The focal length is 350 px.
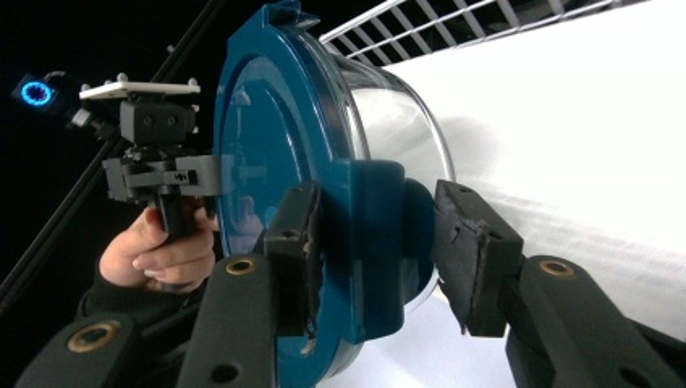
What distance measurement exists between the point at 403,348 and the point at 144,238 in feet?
0.94

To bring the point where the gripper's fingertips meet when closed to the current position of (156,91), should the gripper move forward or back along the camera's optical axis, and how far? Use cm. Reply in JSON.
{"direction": "forward", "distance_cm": 15.7}

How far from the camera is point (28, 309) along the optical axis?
987 mm

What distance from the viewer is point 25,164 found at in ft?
3.00

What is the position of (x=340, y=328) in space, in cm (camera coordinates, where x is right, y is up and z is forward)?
(-0.1, -3.9, 10.0)

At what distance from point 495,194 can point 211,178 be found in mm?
308

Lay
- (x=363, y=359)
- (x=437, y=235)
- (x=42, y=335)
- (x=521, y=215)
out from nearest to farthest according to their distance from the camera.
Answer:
(x=437, y=235)
(x=521, y=215)
(x=363, y=359)
(x=42, y=335)

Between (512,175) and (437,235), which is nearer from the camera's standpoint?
(437,235)

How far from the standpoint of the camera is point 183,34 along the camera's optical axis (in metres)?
1.03

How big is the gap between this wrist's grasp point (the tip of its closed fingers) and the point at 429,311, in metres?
0.32

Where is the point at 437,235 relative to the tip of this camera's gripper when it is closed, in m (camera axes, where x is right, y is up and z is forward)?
(0.018, -0.005, -0.013)

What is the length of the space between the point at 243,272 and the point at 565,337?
0.178 ft

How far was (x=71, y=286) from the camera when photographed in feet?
3.37

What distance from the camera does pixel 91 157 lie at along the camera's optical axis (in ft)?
3.21

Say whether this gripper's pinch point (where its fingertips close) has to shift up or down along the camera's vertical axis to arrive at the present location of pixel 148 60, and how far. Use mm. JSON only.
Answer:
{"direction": "up", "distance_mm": 390}

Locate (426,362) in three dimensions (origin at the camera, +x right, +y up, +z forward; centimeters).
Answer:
(8.6, -17.4, 36.0)

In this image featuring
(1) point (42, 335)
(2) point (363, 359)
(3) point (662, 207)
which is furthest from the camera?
(1) point (42, 335)

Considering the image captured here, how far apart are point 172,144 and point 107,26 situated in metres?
0.92

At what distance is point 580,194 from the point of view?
1.055 ft

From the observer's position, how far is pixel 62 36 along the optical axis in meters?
0.90

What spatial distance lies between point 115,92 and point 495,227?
285mm

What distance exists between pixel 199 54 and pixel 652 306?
3.755ft

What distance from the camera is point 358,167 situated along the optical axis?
9.1 centimetres

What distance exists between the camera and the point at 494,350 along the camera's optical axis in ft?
1.05

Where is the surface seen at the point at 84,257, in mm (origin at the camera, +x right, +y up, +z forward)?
(-756, -189, 1024)

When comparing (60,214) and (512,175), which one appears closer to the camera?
(512,175)
